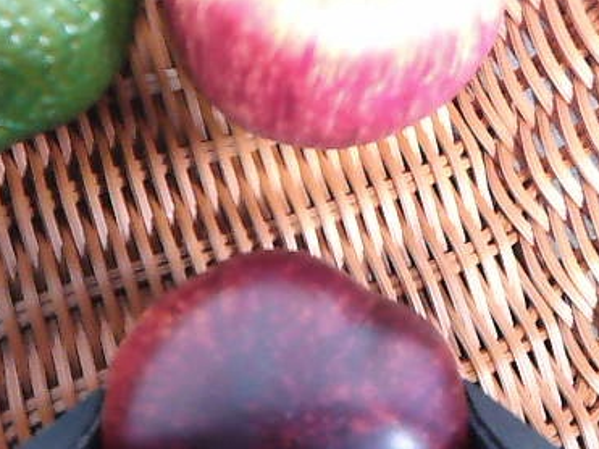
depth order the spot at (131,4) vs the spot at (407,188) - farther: spot at (407,188)
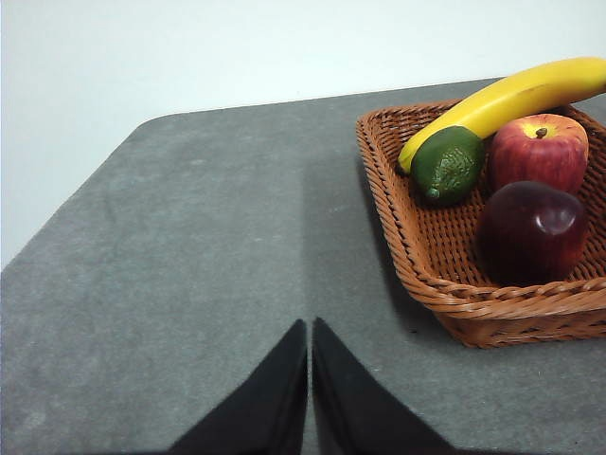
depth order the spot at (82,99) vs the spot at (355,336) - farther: spot at (82,99)
